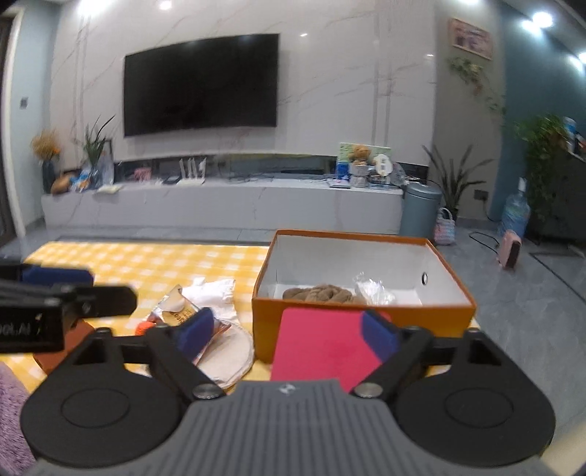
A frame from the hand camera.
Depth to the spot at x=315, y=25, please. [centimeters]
Somewhere near 145.4 centimeters.
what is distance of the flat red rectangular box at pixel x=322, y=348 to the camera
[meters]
Looks like 0.239 meters.
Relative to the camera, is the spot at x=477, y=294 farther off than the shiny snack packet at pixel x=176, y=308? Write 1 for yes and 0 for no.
1
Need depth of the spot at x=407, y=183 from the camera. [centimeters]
About 180.8 centimeters from the camera.
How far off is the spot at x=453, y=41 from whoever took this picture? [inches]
Depth: 55.4 inches.
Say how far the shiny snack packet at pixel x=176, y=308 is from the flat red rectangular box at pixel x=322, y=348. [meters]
Around 0.227 meters, point to point.
